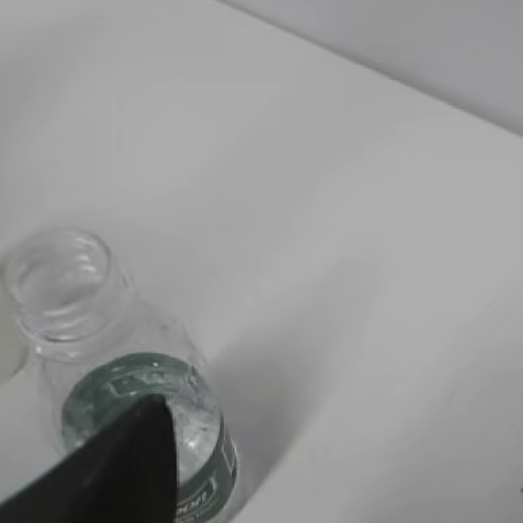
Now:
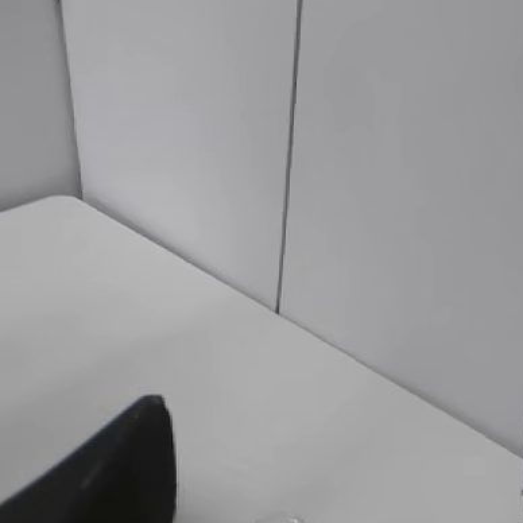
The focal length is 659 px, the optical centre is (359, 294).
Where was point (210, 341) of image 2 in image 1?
[94, 36]
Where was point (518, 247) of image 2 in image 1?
out of view
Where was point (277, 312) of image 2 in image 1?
out of view
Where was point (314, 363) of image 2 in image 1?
[240, 50]
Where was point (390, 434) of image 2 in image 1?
[346, 132]
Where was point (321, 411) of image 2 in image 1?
[251, 113]
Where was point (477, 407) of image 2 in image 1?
[463, 81]
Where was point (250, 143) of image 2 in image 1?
out of view
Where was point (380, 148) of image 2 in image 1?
out of view
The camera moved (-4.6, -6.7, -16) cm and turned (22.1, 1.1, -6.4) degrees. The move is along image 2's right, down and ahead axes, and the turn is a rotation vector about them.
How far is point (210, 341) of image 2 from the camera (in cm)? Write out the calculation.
Same point in image 1: (94, 36)
Lens distortion: small
With the camera's turn undone = (94, 36) rotated by (-22.1, -1.1, 6.4) degrees = (115, 275)
Parallax in x = 115 − 210 = -95 px
Pixels from centre = 115 − 359 = -244 px
Depth = (focal length × move right − pixels from centre × move ahead) / parallax = (659 × (-4.6) − (-244) × (-16)) / (-95) = (-3031.4 − 3904) / (-95) = -6935.4 / (-95) = 73.0 cm
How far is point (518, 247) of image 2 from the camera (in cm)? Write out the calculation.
Same point in image 1: out of view, so can't triangulate
Depth ≈ 55.1 cm
